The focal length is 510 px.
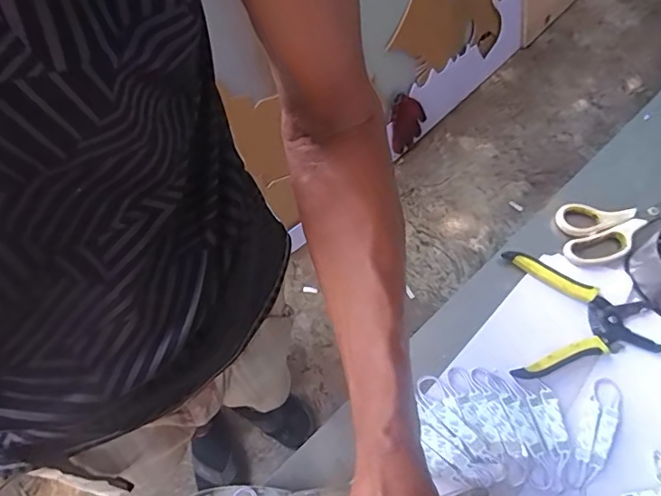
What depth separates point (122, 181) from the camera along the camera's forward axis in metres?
0.247

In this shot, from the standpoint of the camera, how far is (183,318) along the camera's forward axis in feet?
1.029

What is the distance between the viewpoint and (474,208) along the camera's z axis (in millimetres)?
1544

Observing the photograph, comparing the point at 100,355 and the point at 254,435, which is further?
the point at 254,435

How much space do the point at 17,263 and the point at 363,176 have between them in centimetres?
21.2

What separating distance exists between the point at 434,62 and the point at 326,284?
4.559 ft

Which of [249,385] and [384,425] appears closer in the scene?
[384,425]

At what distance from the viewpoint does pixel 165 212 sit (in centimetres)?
27.6

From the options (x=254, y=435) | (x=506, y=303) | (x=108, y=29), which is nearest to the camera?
(x=108, y=29)

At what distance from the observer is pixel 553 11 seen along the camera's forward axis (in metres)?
1.925

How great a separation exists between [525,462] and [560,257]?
0.741ft

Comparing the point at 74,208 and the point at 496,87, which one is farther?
the point at 496,87

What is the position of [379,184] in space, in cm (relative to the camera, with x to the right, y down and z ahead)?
(3.3, -4.3, 35.2)

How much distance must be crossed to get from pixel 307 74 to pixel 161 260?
14.2 centimetres

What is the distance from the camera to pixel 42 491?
45.70 inches

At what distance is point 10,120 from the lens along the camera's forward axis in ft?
0.607

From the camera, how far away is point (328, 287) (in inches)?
14.01

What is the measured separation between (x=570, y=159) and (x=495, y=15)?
0.518 meters

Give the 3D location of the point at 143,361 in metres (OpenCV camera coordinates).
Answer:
(-0.116, 0.070, 0.307)

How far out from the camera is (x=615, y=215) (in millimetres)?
598

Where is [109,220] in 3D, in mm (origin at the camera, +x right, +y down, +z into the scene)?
(-117, -14, 263)

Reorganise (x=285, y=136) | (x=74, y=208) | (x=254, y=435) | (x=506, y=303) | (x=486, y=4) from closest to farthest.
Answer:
(x=74, y=208)
(x=285, y=136)
(x=506, y=303)
(x=254, y=435)
(x=486, y=4)
